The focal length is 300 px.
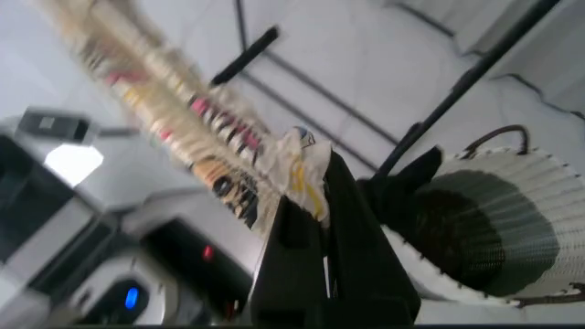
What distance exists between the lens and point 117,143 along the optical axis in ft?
3.56

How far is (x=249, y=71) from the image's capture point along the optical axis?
122.3 cm

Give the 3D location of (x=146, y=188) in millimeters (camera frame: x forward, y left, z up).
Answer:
(1036, 503, -82)

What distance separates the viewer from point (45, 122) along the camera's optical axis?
1.04 metres

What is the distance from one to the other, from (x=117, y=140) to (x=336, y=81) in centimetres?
88.1

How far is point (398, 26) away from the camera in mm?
1339

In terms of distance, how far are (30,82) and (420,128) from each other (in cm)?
144.8

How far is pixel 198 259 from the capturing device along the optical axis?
71.8 cm

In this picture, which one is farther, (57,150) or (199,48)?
(199,48)

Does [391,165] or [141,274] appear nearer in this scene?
[141,274]

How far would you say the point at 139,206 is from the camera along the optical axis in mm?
776

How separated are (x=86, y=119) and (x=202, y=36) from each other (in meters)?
0.57

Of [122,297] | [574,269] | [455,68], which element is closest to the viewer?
[122,297]

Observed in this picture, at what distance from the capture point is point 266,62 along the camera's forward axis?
124.1cm

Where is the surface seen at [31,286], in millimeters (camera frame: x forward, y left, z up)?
(453, 401, -188)

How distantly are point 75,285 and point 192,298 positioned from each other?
18.6cm

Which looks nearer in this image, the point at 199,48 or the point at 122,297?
the point at 122,297

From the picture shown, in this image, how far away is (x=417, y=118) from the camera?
118.2 cm

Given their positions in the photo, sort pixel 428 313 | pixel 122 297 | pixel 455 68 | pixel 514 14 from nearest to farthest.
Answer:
pixel 122 297 → pixel 428 313 → pixel 514 14 → pixel 455 68

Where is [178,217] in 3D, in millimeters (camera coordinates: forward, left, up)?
(750, 282, -131)

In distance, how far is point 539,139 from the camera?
118.0cm

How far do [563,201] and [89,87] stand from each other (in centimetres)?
156.5

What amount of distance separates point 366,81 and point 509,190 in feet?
2.20
